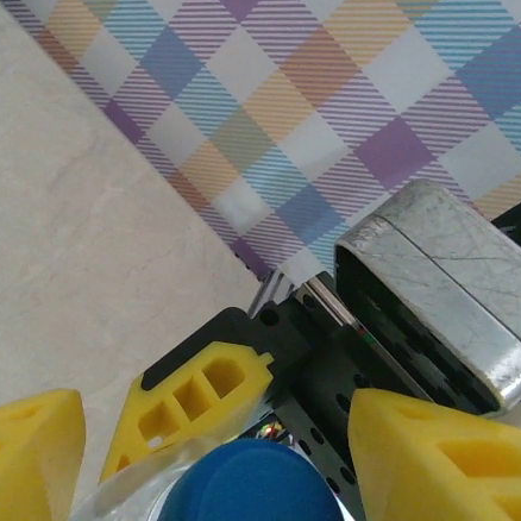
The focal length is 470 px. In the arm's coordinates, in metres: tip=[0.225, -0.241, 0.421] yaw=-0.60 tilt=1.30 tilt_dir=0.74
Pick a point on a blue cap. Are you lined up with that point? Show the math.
Blue cap: pixel (255, 485)
Going straight down, the gripper lands at: (100, 474)
Offset right in the image ≈ 0.005 m
Offset up in the image ≈ -0.014 m
Image right, in the arm's axes = (cos(yaw), sin(yaw)) = (cos(-0.60), sin(-0.60)) = (0.825, -0.565)
Image up, in the arm's axes = (-sin(yaw), cos(yaw)) = (0.565, 0.825)
Move = offset right × image right + offset up × image up = 0.005 × (0.825, -0.565) + (-0.014) × (0.565, 0.825) = (-0.004, -0.014) m
New position = tip + move = (0.225, -0.241) + (-0.004, -0.014) = (0.221, -0.255) m
Length of the move = √((-0.004)² + (-0.014)²) = 0.015 m
Lined up (within 0.02 m)? 0.015 < 0.02, so yes
